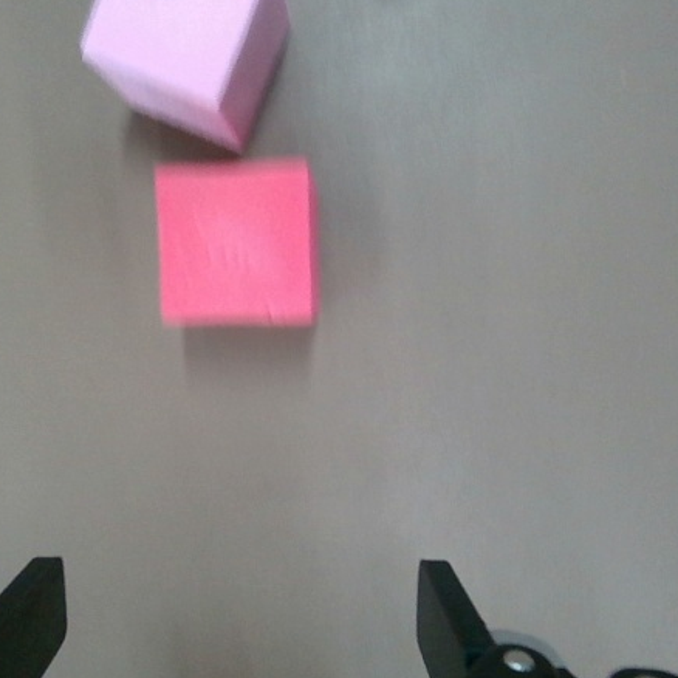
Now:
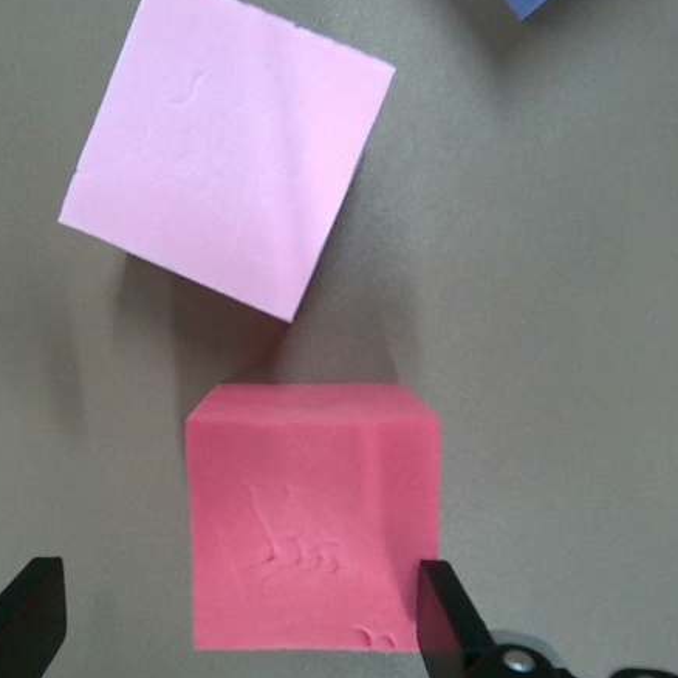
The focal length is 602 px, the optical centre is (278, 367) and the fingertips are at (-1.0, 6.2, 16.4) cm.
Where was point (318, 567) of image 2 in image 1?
[237, 267]
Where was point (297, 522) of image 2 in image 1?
[224, 239]
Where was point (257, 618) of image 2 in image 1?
[200, 301]
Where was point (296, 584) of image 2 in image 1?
[223, 276]
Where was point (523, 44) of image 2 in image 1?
out of view
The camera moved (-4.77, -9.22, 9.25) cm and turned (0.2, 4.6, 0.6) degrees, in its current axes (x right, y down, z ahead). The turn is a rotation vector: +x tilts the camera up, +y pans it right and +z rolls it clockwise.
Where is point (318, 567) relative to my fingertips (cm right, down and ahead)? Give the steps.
Match in image 1: (237, 267)
Lens distortion: small
With the camera's turn undone = (237, 267) rotated by (-0.2, -4.6, -0.6) degrees = (187, 269)
Disparity in y = 269 − 567 = -298 px
Pixels from centre = 269 − 367 = -98 px
Depth = (focal length × move down − pixels from centre × move ahead) / disparity = (602 × (-9.22) − (-98) × 9.25) / (-298) = (-5550.44 − (-906.5)) / (-298) = -4643.94 / (-298) = 15.6 cm
Right of the camera = (x − centre x) × depth / focal length = (318 − 278) × 15.6 / 602 = 1.0 cm
Down from the camera = (y − centre y) × depth / focal length = (567 − 367) × 15.6 / 602 = 5.2 cm
Offset = (right, down, depth) − fingertips = (1.0, 5.2, 15.6) − (-1.0, 6.2, 16.4) = (2.0, -1.0, -0.8) cm
Is that point where the fingertips would close? maybe
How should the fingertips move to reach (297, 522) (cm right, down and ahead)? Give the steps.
Match in image 1: (224, 239)
Lens distortion: small
With the camera's turn undone = (224, 239) rotated by (-0.2, -4.6, -0.6) degrees = (174, 241)
Disparity in y = 241 − 522 = -281 px
Pixels from centre = 241 − 367 = -126 px
Depth = (focal length × move down − pixels from centre × move ahead) / disparity = (602 × (-9.22) − (-126) × 9.25) / (-281) = (-5550.44 − (-1165.5)) / (-281) = -4384.94 / (-281) = 15.6 cm
Right of the camera = (x − centre x) × depth / focal length = (297 − 278) × 15.6 / 602 = 0.5 cm
Down from the camera = (y − centre y) × depth / focal length = (522 − 367) × 15.6 / 602 = 4.0 cm
Offset = (right, down, depth) − fingertips = (0.5, 4.0, 15.6) − (-1.0, 6.2, 16.4) = (1.5, -2.2, -0.8) cm
Is that point where the fingertips would close? no
